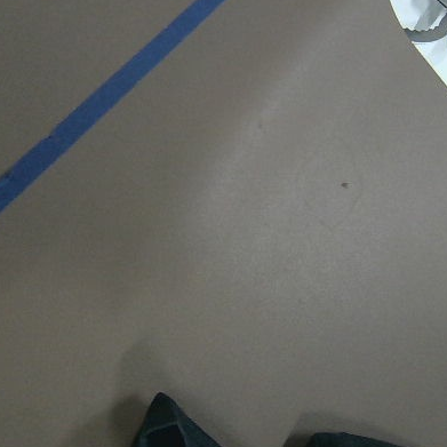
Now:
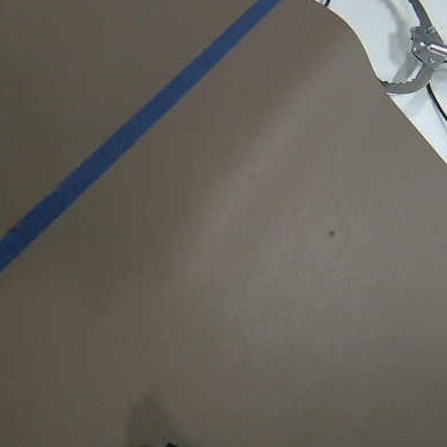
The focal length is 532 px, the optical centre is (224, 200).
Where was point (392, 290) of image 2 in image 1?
[407, 245]
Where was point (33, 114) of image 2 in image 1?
[26, 53]
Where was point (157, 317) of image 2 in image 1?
[158, 268]
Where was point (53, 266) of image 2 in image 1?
[48, 214]
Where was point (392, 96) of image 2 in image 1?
[414, 43]
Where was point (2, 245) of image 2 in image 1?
out of view
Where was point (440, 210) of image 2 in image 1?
out of view
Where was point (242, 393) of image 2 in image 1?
[247, 347]
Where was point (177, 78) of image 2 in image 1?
[181, 16]
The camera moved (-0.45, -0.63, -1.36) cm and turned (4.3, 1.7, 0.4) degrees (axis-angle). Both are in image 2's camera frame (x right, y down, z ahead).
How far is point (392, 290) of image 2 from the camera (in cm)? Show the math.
Same point in image 1: (407, 245)
Lens distortion: small
Corrected for the turn = (407, 245) rotated by (-4.3, -1.7, -0.4) degrees = (392, 284)
Parallax in y = 284 - 290 = -6 px, too small to triangulate
Depth ~ 32.1 cm
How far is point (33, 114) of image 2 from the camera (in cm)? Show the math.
Same point in image 1: (26, 53)
Lens distortion: small
Corrected for the turn = (26, 53) rotated by (-4.3, -1.7, -0.4) degrees = (11, 95)
Parallax in x = 11 - 33 = -22 px
Pixels from centre = 11 - 224 = -213 px
Depth = (focal length * move right - pixels from centre * move ahead) / parallax = (532 * (-0.45) - (-213) * (-1.36)) / (-22) = (-239.4 - 289.68) / (-22) = -529.08 / (-22) = 24.0 cm
